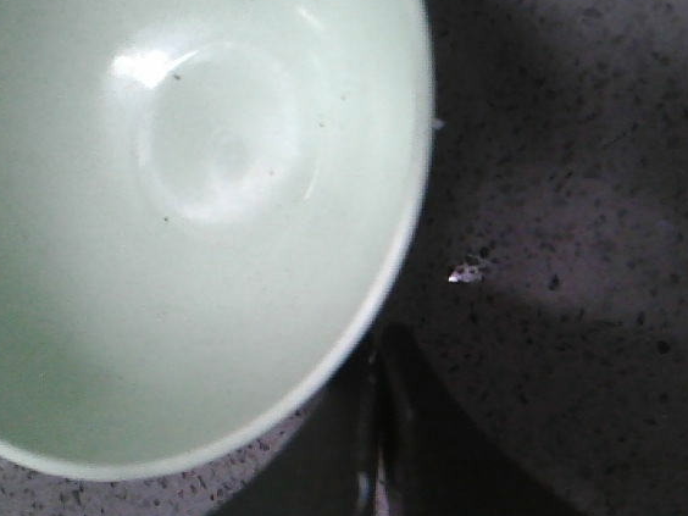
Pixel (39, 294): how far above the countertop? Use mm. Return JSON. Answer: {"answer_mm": 32}
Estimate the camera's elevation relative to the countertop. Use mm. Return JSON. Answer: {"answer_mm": 147}
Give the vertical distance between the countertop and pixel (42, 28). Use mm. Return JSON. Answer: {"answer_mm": 27}
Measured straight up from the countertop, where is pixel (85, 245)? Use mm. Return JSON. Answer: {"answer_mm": 21}
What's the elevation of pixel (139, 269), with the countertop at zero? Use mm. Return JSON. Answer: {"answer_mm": 17}
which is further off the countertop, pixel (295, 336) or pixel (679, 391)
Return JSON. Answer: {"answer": "pixel (295, 336)"}
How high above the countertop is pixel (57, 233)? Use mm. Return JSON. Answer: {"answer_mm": 23}
